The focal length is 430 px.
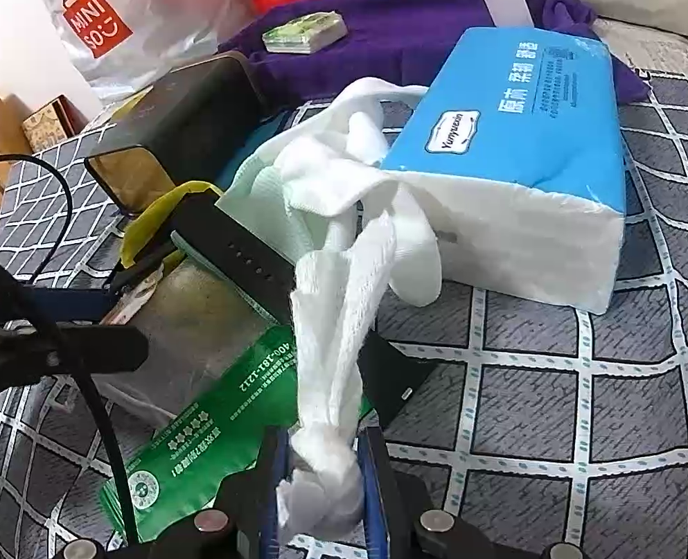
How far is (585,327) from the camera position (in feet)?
0.473

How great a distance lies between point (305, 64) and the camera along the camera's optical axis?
0.288 meters

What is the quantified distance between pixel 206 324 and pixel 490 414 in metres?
0.121

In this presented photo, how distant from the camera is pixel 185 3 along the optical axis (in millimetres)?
425

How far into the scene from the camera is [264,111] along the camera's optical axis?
1.040 feet

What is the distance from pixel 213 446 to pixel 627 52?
0.428 m

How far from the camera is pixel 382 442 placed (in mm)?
104

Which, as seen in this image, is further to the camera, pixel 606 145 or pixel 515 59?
pixel 515 59

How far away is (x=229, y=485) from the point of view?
84 mm

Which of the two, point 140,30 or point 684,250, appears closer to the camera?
point 684,250

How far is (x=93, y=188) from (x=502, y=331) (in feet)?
1.226

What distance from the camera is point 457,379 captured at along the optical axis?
0.494ft

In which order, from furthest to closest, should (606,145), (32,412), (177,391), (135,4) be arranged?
(135,4) > (32,412) > (177,391) > (606,145)

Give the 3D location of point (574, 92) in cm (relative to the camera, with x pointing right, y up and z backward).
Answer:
(9.5, 7.9, -14.5)

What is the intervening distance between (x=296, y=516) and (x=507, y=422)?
0.082 meters

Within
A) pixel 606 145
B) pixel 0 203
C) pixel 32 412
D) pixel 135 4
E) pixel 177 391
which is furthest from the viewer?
pixel 0 203

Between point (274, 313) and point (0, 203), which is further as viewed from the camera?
point (0, 203)

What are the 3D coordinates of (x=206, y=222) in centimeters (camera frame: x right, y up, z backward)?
(-6.1, 2.7, -18.5)

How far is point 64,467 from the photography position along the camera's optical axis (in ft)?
0.543

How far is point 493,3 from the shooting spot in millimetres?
292

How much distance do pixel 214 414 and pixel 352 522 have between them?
85mm

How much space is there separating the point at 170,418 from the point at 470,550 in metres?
0.141

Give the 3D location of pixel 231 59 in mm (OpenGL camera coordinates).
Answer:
(-81, 167, -281)
